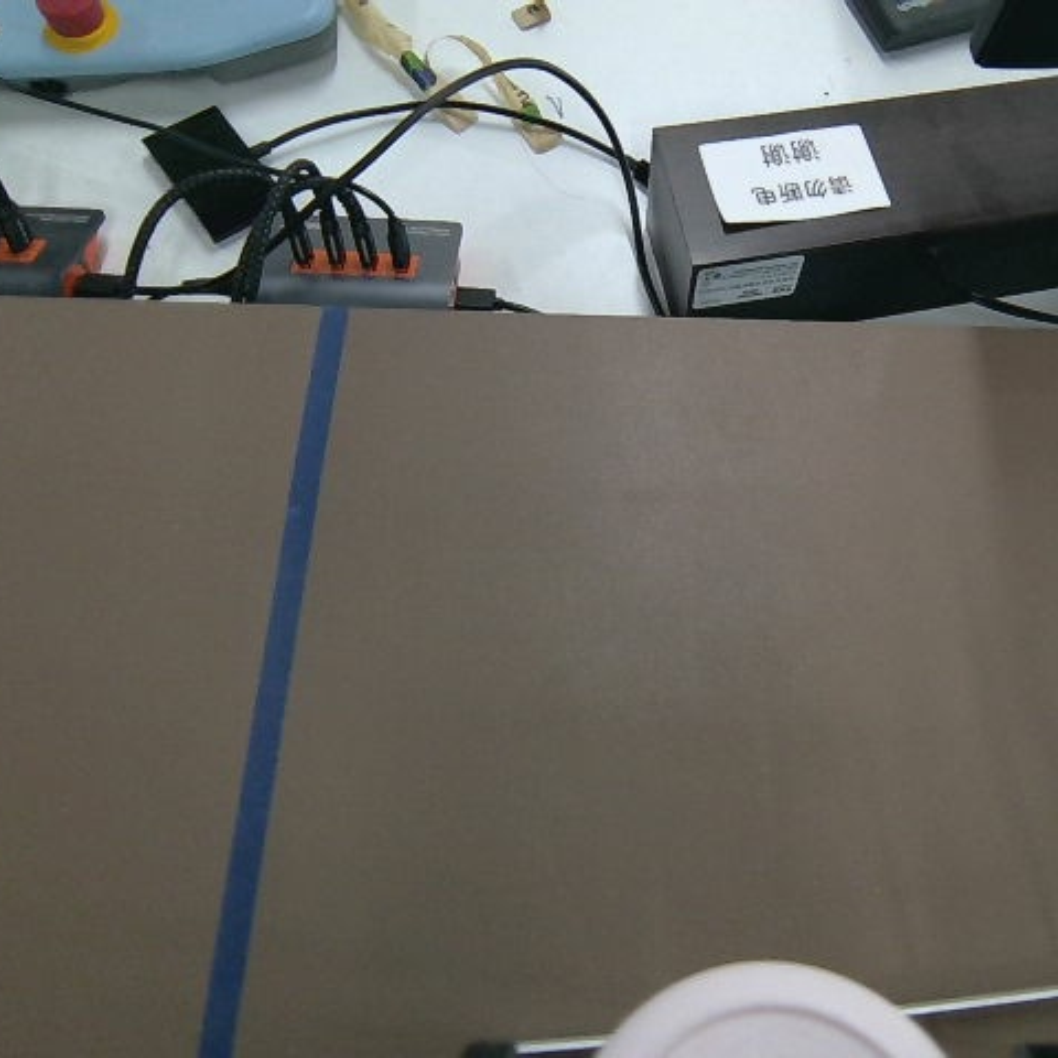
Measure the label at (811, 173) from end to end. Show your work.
Physical size ≈ 7.8 cm
Endpoints: (713, 187), (875, 165)
Apparent size = √((875 - 713)² + (187 - 165)²) = 163 px
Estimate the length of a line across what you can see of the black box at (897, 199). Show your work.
Physical size ≈ 10.1 cm
Endpoints: (885, 99), (912, 309)
Apparent size = √((912 - 885)² + (309 - 99)²) = 212 px
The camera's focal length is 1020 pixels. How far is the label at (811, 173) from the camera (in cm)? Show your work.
Depth = focal length · physical size / apparent size = 1020 · 7.8 / 163 = 48.8 cm
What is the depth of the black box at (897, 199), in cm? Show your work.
Depth = focal length · physical size / apparent size = 1020 · 10.1 / 212 = 48.6 cm
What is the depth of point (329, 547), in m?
0.349
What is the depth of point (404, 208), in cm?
53.1
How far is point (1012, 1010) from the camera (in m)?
0.305
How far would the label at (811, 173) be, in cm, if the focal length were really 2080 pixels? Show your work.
Depth = focal length · physical size / apparent size = 2080 · 7.8 / 163 = 99.5 cm
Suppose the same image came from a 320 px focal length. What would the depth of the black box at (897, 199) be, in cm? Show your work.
Depth = focal length · physical size / apparent size = 320 · 10.1 / 212 = 15.2 cm
